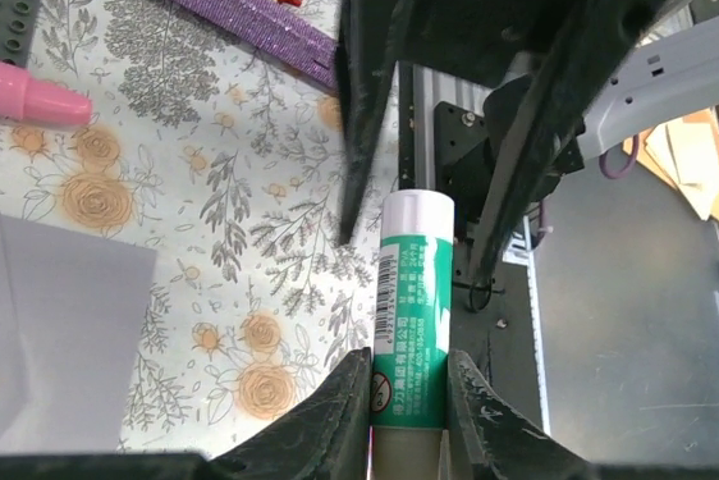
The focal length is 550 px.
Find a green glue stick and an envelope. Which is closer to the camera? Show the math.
Green glue stick: at (418, 210), depth ≈ 13.8 cm
Envelope: at (12, 384), depth ≈ 31.4 cm
Comparison: 13.8 < 31.4
Answer: green glue stick
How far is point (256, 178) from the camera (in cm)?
43.8
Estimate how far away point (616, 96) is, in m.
0.404
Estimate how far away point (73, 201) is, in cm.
36.2
